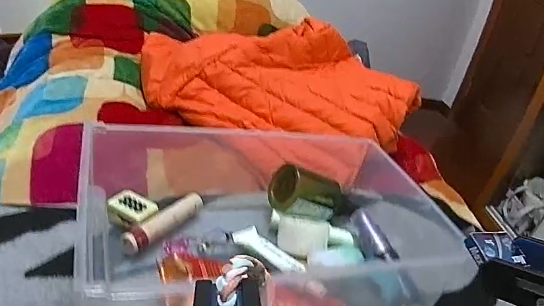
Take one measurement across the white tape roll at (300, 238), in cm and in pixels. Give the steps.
Real size ≈ 3.8 cm
Edges: (278, 233), (327, 242)
Apparent size = sqrt((327 - 278)^2 + (242 - 233)^2) = 50 px
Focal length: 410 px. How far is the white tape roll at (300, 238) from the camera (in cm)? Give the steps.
Depth = focal length * real size / apparent size = 410 * 3.8 / 50 = 31.2 cm
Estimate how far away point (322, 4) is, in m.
1.79
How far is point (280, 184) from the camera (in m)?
0.34
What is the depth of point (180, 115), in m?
0.62
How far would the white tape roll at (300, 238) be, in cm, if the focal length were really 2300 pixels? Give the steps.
Depth = focal length * real size / apparent size = 2300 * 3.8 / 50 = 174.8 cm
